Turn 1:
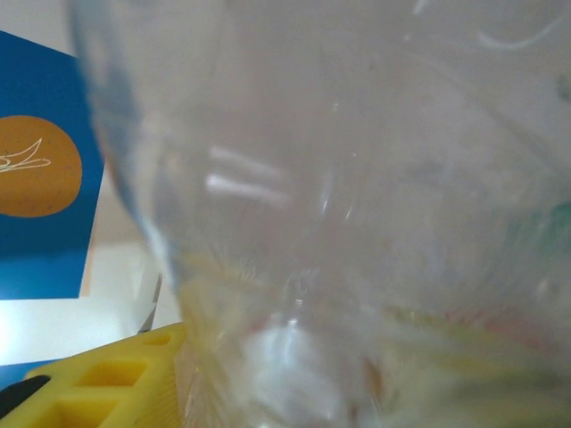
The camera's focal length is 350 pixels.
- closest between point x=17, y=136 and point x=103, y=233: point x=17, y=136
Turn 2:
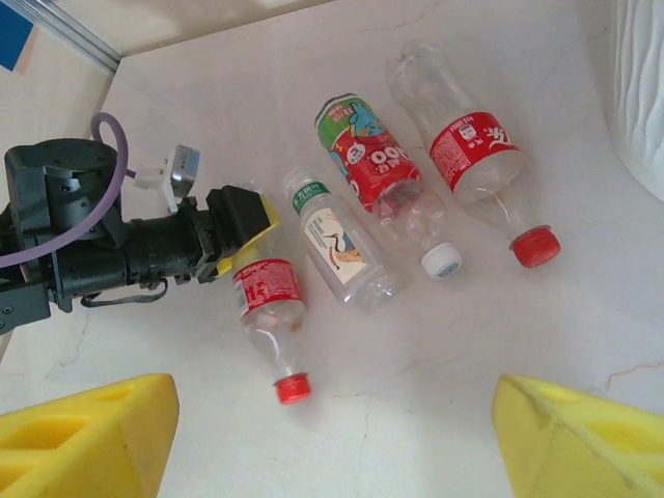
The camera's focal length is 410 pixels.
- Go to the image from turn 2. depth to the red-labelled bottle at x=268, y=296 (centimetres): 37.0
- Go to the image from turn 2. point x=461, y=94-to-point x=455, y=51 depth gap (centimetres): 7.1
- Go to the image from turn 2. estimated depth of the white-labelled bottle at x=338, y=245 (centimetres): 35.2
